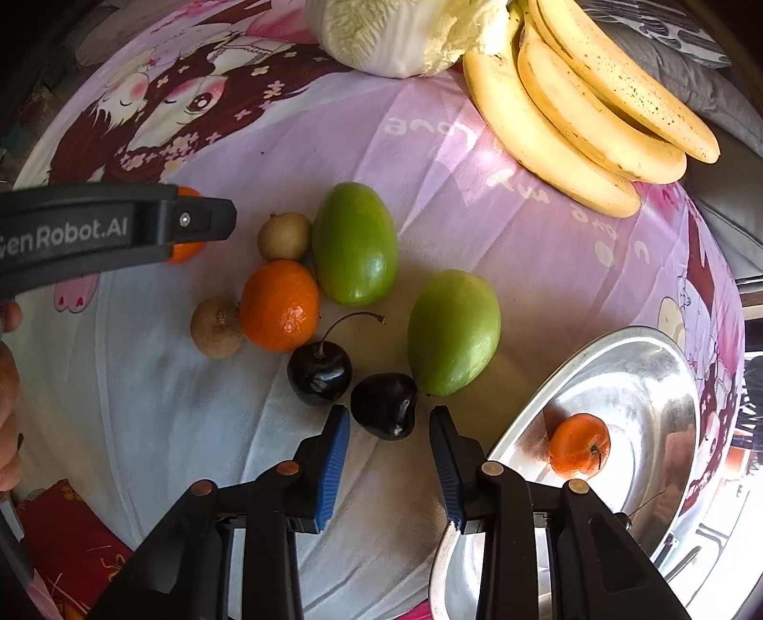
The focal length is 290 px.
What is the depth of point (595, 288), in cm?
14.2
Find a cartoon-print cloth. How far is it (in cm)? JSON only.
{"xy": [274, 140], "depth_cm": 13.0}
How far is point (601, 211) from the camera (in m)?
0.151
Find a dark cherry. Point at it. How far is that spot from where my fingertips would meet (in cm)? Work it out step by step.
Where the fingertips would meet: at (389, 417), depth ≈ 12.9 cm
Dark cherry: at (382, 403), depth ≈ 11.1 cm
Forward = object depth - fingertip depth = 11.1 - 12.9 = -1.8 cm
Right of the fingertips ≈ -0.3 cm
Down from the fingertips ≈ -1.0 cm
Total distance = sqrt(forward^2 + right^2 + down^2) = sqrt((-1.8)^2 + (-0.3)^2 + (-1.0)^2) = 2.1 cm
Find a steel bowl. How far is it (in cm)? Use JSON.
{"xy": [632, 377], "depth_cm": 14.1}
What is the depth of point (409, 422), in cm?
11.3
